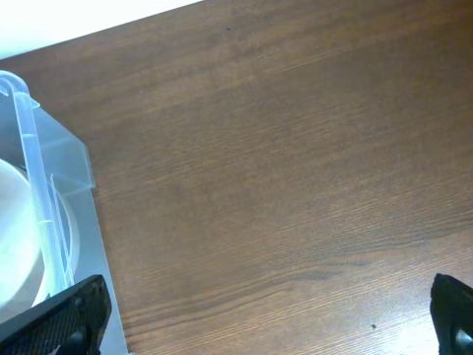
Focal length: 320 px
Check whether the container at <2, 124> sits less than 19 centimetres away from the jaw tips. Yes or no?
No.
